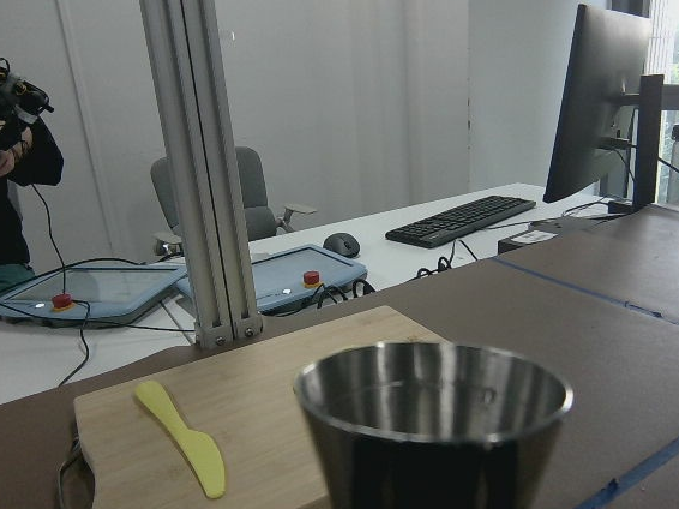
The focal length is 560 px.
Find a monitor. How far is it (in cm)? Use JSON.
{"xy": [608, 46], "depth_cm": 97.4}
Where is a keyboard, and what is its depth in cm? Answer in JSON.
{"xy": [438, 229], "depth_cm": 128.5}
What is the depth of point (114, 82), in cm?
218.5
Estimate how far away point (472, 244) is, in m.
1.23
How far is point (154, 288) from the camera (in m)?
0.99
